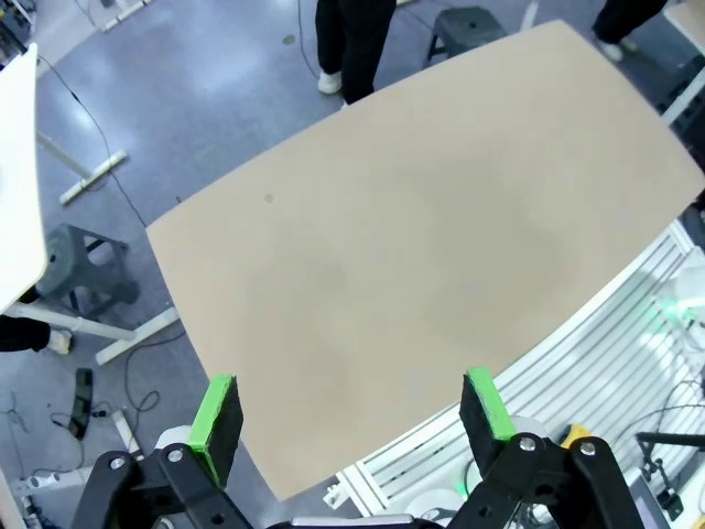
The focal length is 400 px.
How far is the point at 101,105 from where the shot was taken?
2.040m

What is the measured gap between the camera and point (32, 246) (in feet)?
2.609

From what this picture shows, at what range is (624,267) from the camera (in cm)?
66.0

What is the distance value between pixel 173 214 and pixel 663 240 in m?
1.171

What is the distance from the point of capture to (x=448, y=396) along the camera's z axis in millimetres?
629

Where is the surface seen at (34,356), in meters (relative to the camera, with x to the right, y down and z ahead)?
(-1.714, 0.459, 1.644)

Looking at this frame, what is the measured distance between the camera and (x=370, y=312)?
0.679m

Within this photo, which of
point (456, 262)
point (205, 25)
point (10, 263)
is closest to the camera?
point (456, 262)

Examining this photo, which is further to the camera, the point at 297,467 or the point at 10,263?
the point at 10,263

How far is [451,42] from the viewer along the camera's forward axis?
1.448 m

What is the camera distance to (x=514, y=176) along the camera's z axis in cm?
72.8

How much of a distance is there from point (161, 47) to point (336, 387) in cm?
253.7

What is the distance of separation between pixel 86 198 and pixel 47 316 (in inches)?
43.03

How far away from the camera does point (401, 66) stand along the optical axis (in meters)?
1.901

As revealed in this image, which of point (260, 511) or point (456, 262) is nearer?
point (456, 262)

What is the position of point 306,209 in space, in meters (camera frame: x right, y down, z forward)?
(-0.084, -0.116, 0.742)

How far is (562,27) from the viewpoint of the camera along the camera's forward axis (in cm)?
84.9

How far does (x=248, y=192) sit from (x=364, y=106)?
0.303 m

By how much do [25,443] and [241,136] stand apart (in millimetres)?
2070

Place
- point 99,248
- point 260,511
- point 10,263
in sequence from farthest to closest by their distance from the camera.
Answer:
point 99,248 > point 260,511 > point 10,263

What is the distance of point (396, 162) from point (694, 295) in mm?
764

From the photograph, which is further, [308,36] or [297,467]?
[308,36]

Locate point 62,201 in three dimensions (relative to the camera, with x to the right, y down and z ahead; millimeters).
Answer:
(-1662, -406, 1852)
